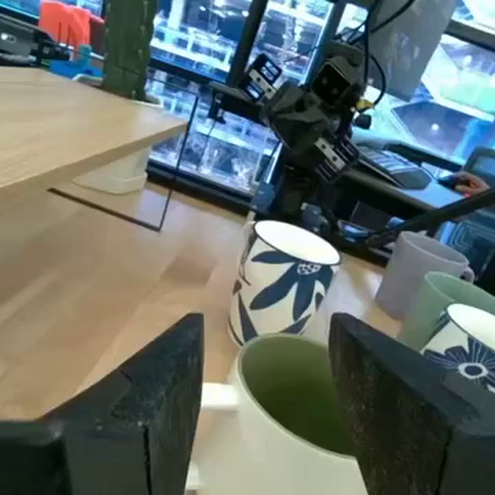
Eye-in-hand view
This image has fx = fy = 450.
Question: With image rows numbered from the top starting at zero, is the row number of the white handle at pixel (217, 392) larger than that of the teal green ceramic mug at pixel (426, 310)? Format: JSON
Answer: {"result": "yes"}

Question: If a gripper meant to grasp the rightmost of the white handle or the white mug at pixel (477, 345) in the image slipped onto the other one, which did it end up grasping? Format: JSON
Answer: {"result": "the white handle"}

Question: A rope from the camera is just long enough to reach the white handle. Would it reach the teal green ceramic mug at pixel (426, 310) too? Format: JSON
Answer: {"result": "no"}

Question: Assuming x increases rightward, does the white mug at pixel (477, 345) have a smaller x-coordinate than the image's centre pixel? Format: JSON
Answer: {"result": "no"}

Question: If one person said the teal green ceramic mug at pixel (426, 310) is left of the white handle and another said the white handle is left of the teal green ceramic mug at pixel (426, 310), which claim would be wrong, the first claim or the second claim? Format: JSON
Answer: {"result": "the first claim"}

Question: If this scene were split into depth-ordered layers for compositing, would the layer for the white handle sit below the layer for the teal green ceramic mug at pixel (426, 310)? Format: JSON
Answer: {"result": "no"}

